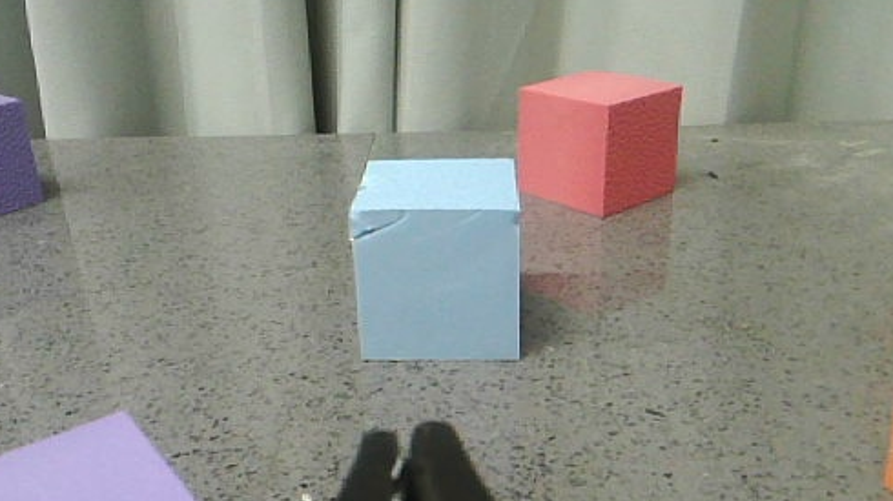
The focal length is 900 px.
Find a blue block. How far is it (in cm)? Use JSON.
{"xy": [434, 221], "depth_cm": 31.7}
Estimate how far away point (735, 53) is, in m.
0.602
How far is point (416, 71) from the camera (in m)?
0.617
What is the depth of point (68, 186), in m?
0.546
